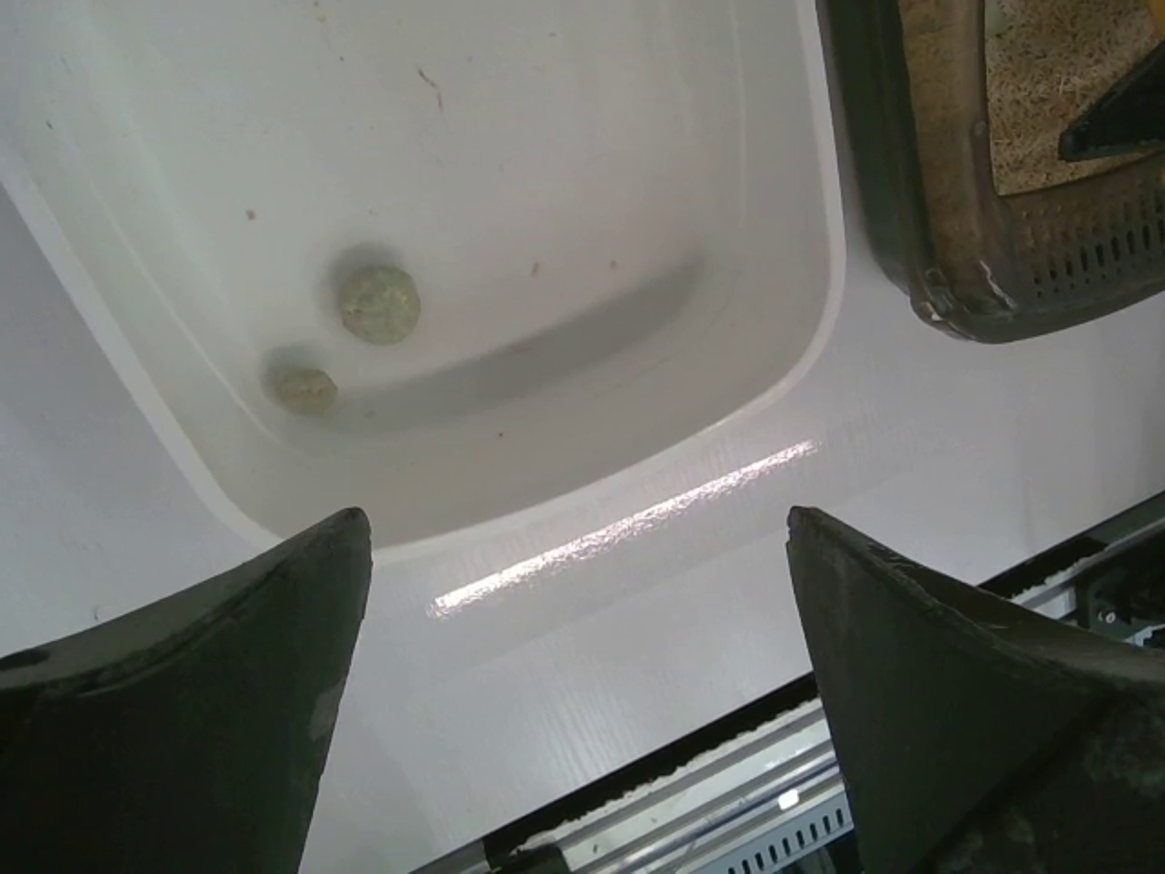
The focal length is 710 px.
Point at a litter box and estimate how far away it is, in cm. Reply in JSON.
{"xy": [596, 181], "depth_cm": 33.4}
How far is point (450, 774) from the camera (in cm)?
40.5
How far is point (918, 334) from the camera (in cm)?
41.5
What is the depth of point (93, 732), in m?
0.066
